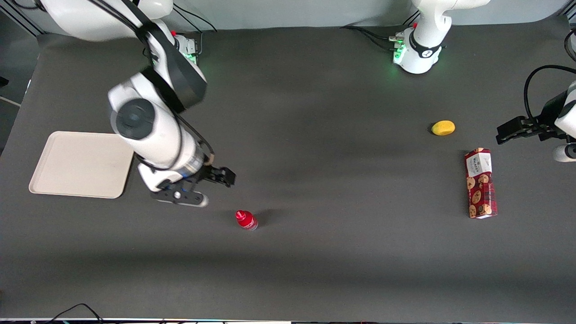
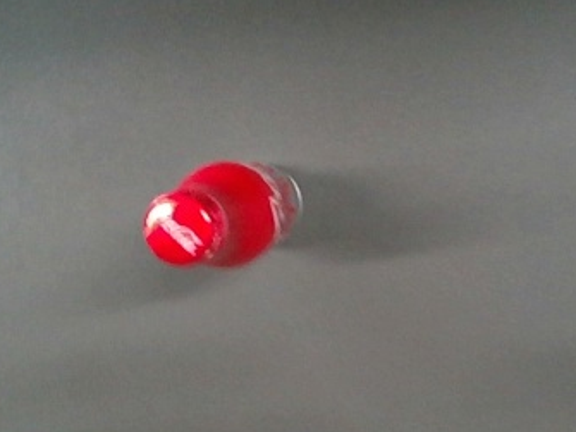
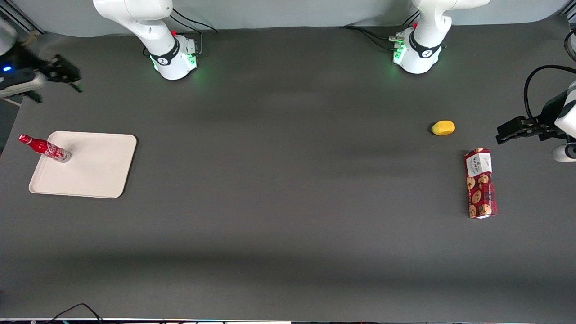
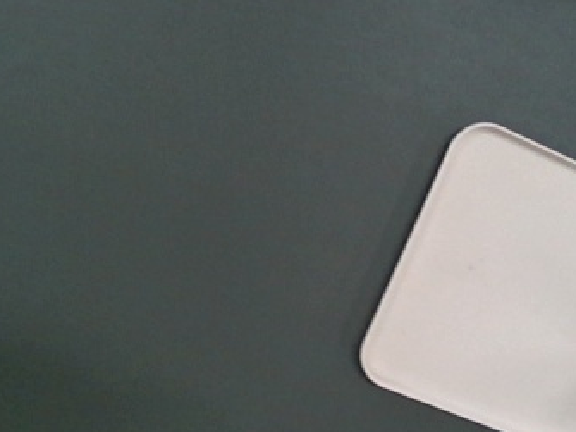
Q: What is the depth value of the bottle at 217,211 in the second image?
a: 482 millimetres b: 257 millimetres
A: b
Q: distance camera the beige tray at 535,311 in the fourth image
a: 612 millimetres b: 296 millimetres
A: a
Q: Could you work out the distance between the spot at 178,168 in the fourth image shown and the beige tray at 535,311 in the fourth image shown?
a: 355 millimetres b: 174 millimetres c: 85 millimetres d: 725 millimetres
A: a
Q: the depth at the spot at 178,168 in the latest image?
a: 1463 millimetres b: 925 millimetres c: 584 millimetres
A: c
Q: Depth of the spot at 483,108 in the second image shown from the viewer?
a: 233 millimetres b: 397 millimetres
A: b
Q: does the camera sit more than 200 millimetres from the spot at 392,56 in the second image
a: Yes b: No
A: a
